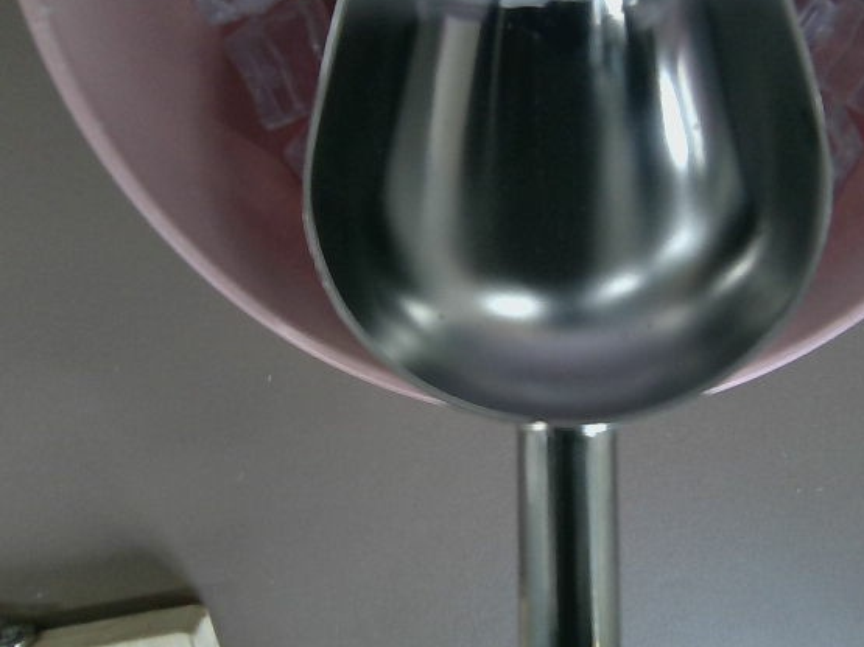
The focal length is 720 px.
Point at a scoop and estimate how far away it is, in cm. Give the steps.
Position in the image: (568, 196)
Edges: (340, 312), (786, 312)
Span in pixels = 786 − 340 = 446 px
True span ≈ 8.1 cm
Distance = focal length × true span ÷ span in pixels = 720 × 8.1 ÷ 446 = 13.1 cm
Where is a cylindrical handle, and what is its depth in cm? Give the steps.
Position in the image: (568, 538)
Edges: (521, 554), (617, 554)
Span in pixels = 617 − 521 = 96 px
True span ≈ 1.5 cm
Distance = focal length × true span ÷ span in pixels = 720 × 1.5 ÷ 96 = 11.2 cm
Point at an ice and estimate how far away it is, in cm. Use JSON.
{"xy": [257, 44], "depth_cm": 18.3}
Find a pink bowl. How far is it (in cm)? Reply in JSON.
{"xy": [144, 78], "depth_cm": 16.0}
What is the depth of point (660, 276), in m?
0.132
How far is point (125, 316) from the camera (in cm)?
23.6
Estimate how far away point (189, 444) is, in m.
0.249
